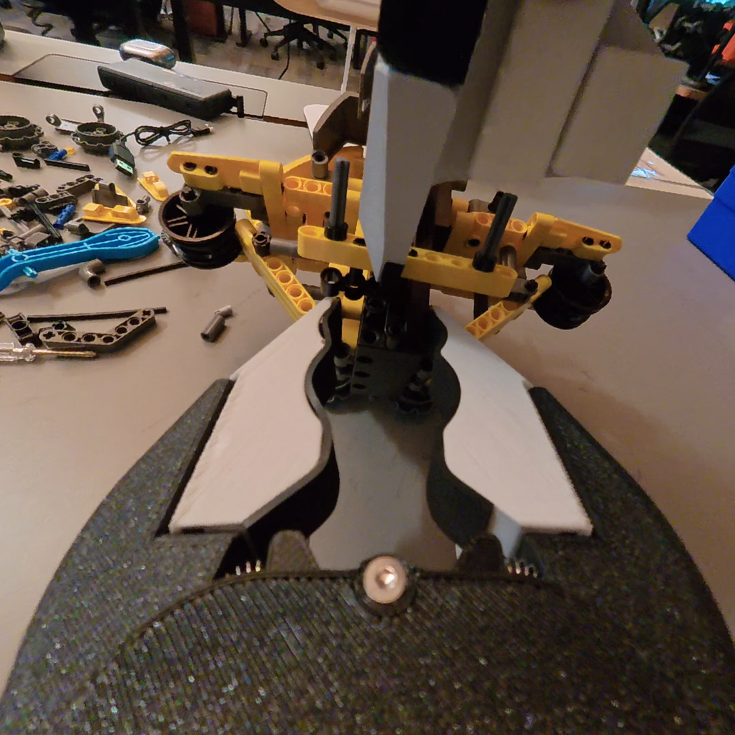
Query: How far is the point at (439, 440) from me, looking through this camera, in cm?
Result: 7.9
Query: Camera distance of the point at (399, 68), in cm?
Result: 5.9
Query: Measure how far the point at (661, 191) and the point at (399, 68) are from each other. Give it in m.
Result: 0.659
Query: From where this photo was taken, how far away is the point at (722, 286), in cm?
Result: 36.1
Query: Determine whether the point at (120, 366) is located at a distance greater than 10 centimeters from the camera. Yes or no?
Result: Yes.
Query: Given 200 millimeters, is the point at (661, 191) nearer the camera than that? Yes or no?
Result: No.
